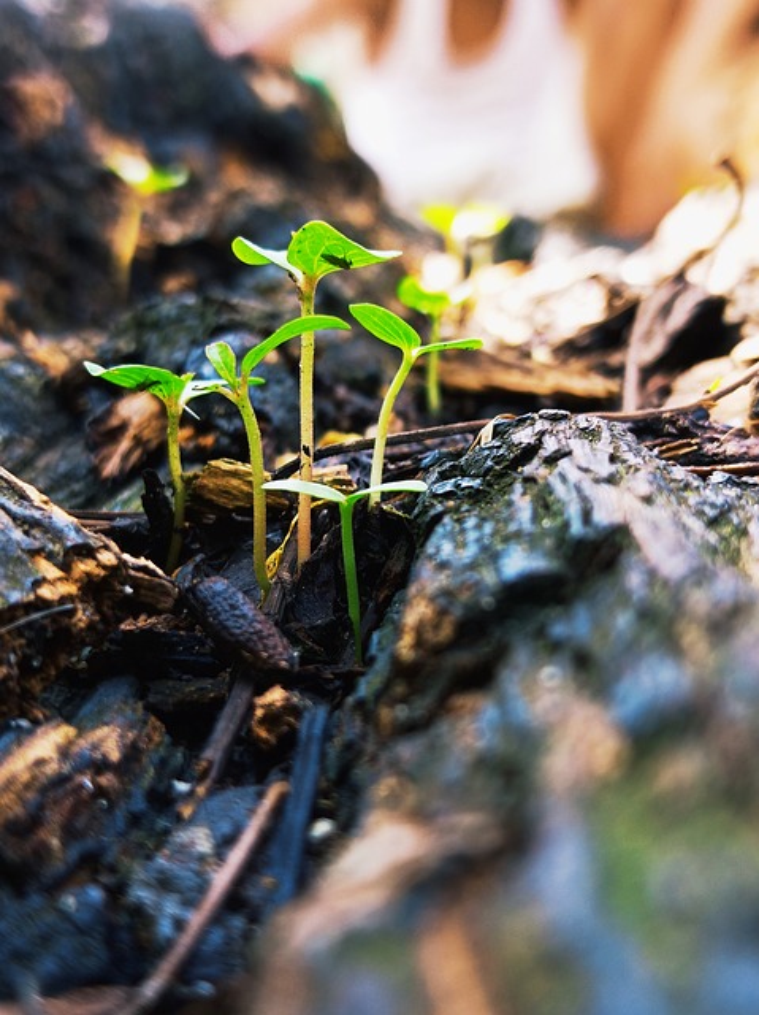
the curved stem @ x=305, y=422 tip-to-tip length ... 0.044m
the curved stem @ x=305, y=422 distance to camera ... 0.128m
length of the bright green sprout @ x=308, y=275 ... 0.050m
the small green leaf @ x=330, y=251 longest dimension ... 0.016m
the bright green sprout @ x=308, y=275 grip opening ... 0.024m
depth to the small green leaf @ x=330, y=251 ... 0.116m
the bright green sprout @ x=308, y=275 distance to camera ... 0.122m
